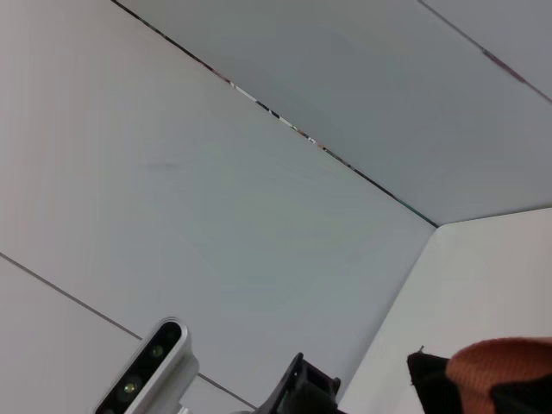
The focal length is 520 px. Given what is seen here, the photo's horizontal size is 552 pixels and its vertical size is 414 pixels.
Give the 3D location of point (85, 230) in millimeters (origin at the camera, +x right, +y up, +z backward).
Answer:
(-279, -31, -748)

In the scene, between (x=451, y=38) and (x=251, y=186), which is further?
(x=251, y=186)

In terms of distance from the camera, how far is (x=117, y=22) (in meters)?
0.788

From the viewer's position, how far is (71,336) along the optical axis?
73.0 centimetres

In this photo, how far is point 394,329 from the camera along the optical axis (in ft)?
2.567

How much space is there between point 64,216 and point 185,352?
0.488 metres

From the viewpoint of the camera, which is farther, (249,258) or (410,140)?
(249,258)

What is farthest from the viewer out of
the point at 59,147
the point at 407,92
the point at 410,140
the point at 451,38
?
the point at 59,147

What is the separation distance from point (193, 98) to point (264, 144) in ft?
0.421

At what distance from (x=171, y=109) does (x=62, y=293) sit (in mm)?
307

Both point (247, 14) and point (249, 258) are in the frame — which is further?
point (249, 258)

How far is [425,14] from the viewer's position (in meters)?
0.458

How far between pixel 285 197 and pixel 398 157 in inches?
7.63

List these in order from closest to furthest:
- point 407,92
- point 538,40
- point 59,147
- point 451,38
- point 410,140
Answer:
1. point 538,40
2. point 451,38
3. point 407,92
4. point 410,140
5. point 59,147

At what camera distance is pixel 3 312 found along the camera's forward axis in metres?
0.713

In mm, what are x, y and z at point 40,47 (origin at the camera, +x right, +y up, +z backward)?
(-348, 233, -760)

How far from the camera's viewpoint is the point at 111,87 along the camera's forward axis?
0.777 metres

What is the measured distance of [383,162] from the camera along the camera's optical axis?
756 mm

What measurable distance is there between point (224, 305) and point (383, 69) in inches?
16.37

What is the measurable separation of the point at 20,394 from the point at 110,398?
1.635 ft

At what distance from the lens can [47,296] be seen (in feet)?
2.387

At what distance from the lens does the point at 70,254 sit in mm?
740

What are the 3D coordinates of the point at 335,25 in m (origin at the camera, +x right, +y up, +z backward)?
(0.056, 0.191, -0.545)
